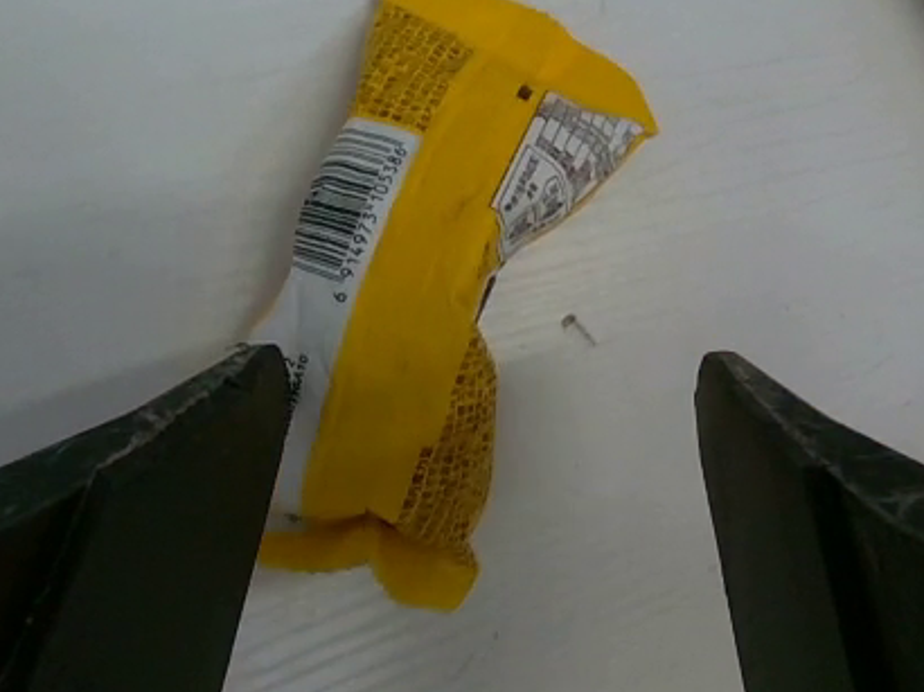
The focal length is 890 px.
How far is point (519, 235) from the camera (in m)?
0.17
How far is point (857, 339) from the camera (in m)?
0.23
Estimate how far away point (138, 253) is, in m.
0.17
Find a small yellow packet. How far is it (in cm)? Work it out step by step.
Pixel: (487, 125)
Opposite edges: (330, 569), (537, 12)
Size in pixels = √((537 − 330)² + (569 − 12)²) = 594 px
Actual size ≈ 11.6 cm
Depth = focal length × actual size ÷ size in pixels = 890 × 11.6 ÷ 594 = 17.4 cm
